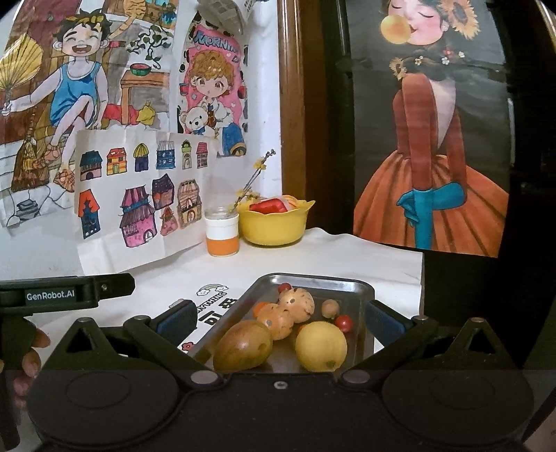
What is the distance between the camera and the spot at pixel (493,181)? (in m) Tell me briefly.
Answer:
0.662 m, roughly.
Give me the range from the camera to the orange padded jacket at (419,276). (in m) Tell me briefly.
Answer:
I don't see the orange padded jacket anywhere in the frame.
